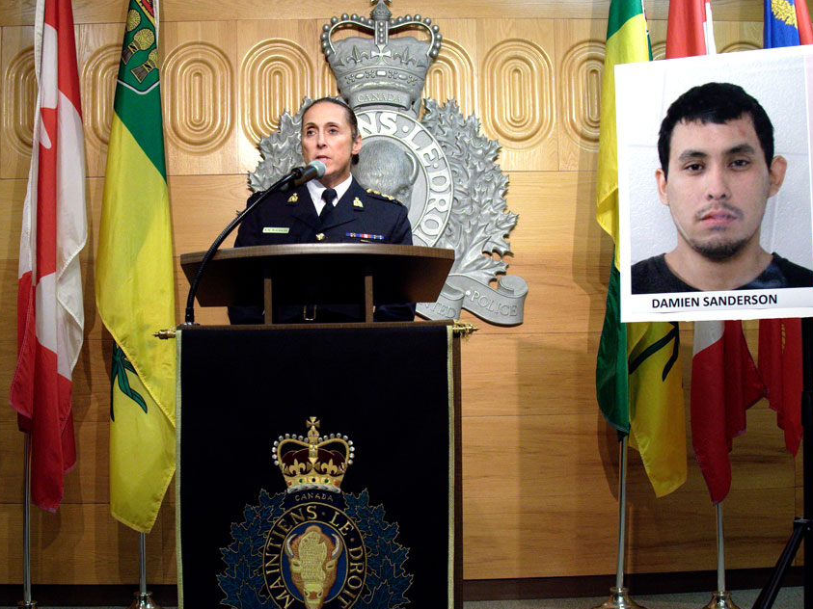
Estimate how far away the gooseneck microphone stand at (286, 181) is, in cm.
179.6
